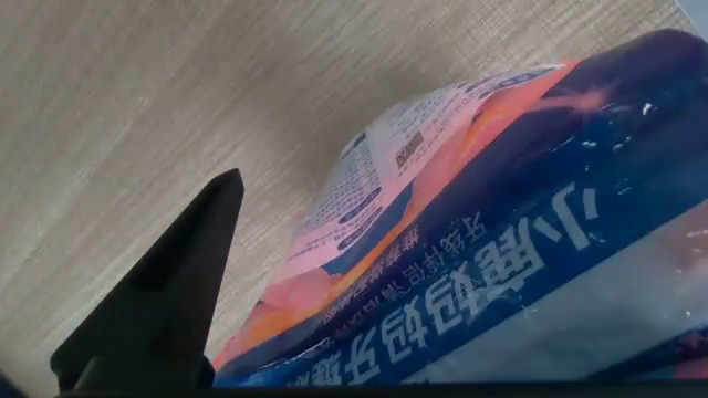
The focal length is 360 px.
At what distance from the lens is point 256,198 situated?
0.756 feet

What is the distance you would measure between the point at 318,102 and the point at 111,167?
0.486 feet

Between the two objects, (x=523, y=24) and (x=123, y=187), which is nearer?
(x=523, y=24)

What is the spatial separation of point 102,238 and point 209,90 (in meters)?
0.13

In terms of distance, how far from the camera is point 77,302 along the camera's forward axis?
0.27 meters

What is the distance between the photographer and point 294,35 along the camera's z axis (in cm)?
20.6

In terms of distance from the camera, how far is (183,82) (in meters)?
0.22

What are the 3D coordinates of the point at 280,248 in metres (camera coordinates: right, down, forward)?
(-0.047, 0.033, 0.236)

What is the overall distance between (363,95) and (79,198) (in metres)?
0.21

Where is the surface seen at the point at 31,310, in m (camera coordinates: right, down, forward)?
(-0.248, 0.087, 0.277)

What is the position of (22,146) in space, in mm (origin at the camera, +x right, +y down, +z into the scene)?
(-225, -36, 245)

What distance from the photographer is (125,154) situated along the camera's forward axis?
0.24 metres

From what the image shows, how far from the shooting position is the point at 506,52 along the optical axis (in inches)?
7.63

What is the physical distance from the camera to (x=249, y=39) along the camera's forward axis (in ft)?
0.69

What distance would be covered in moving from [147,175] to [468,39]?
0.21 m

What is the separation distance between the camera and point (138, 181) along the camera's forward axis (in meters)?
0.24

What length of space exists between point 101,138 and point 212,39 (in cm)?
10.2

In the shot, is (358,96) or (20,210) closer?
(358,96)

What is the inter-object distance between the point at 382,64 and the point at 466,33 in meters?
0.05

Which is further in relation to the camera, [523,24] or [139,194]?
[139,194]

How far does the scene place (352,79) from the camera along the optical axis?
0.678ft
